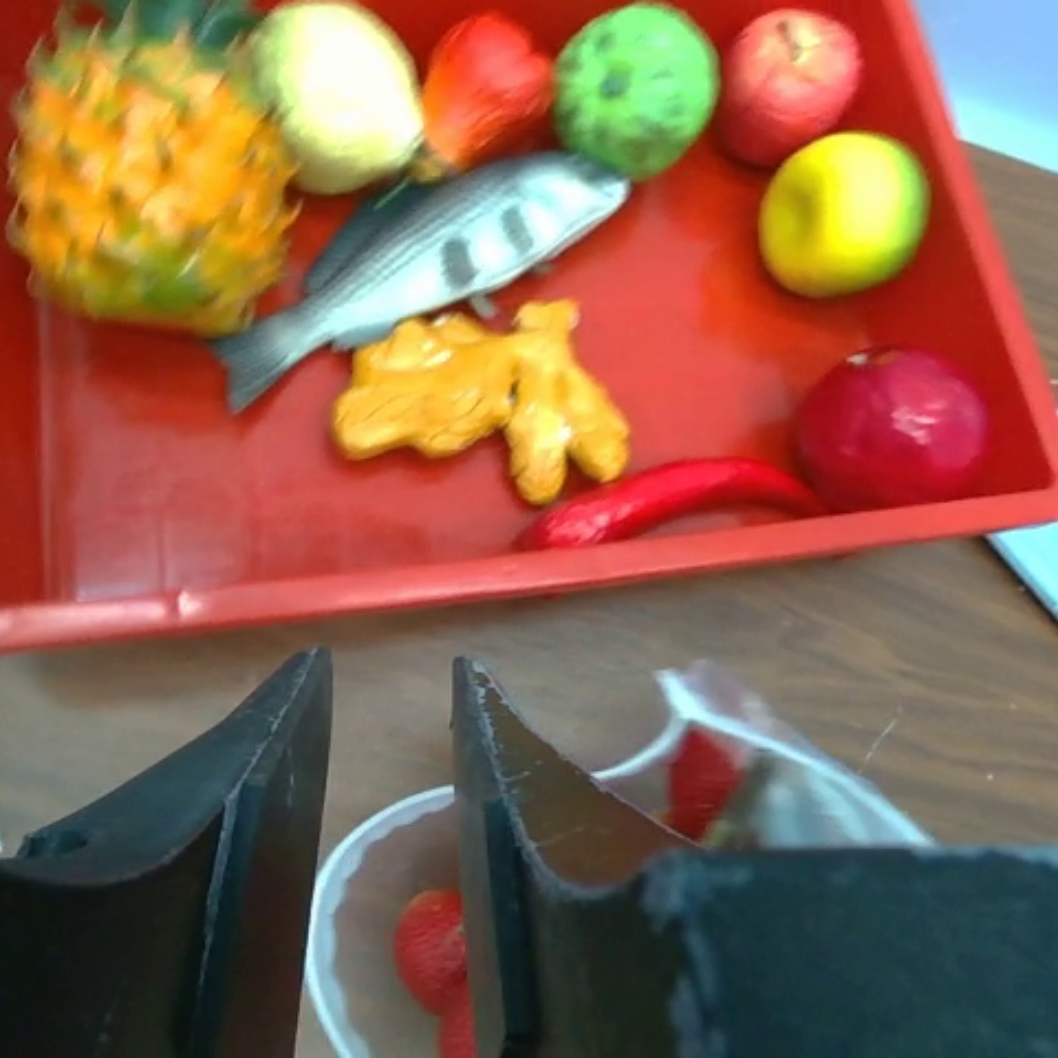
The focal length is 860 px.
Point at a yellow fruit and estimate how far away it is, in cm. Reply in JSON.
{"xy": [150, 166], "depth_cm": 28.5}
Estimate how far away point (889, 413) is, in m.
0.353
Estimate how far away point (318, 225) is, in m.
0.404
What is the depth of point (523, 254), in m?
0.381
